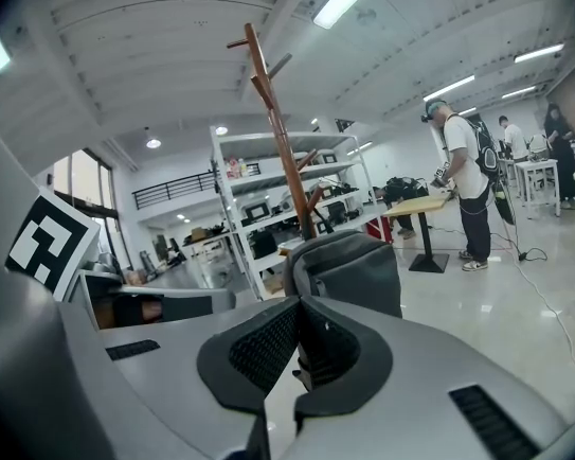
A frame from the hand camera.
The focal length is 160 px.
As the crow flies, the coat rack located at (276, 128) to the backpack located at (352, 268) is 0.36 meters.
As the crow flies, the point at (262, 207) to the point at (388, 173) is 4.93 meters.
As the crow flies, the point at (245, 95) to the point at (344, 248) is 2.34 meters.
